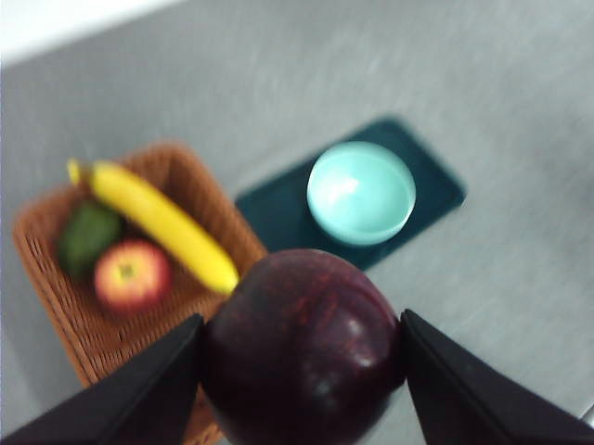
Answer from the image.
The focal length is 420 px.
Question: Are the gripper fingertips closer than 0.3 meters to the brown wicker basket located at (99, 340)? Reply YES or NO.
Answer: NO.

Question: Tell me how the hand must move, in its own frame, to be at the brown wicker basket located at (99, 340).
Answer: 0.196 meters to the left, 0.177 meters down, 0.235 meters forward.

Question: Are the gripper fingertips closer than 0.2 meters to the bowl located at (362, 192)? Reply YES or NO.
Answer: NO.

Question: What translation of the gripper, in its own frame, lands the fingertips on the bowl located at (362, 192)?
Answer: 0.072 meters to the right, 0.077 meters down, 0.403 meters forward.

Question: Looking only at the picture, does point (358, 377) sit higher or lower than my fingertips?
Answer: Lower.

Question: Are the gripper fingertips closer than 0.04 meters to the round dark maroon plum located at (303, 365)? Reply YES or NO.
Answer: YES.

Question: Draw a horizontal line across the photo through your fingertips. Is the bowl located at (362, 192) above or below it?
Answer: Above.

